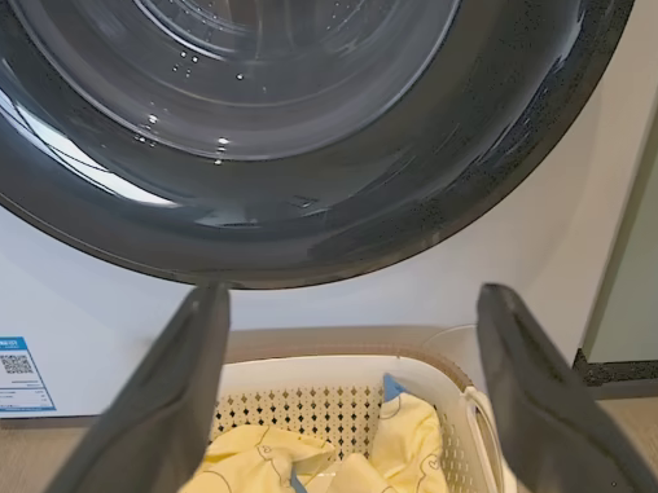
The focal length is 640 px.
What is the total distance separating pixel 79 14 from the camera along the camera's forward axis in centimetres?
43.2

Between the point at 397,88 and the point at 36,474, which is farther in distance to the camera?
the point at 36,474

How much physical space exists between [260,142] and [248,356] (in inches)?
8.19

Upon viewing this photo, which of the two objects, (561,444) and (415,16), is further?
(415,16)

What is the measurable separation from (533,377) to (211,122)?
430mm

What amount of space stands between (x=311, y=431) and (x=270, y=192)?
26.6 cm

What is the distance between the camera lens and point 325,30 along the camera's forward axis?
1.421 ft

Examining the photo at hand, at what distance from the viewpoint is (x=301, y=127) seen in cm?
46.7

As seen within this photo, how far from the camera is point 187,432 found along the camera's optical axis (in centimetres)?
8.6

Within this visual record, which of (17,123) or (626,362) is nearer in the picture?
(17,123)

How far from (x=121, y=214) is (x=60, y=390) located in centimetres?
27.6

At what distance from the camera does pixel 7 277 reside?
1.828 ft

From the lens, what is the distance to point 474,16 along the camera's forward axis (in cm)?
39.1

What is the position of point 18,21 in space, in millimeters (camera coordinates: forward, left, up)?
(420, 206, 149)

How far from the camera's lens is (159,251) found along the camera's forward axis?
0.488 meters

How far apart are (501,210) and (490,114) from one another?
11.7cm

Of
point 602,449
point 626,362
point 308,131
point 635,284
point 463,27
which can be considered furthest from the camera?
point 626,362

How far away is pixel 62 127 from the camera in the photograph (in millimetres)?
450

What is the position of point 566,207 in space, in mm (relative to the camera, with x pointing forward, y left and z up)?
(514, -196, 31)

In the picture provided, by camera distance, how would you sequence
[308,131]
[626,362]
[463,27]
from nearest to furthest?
[463,27] < [308,131] < [626,362]

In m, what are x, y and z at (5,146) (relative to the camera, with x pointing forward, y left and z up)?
(0.445, 0.224, 0.069)

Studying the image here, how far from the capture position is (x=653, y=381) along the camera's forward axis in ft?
2.237

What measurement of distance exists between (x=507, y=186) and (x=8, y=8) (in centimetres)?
35.6
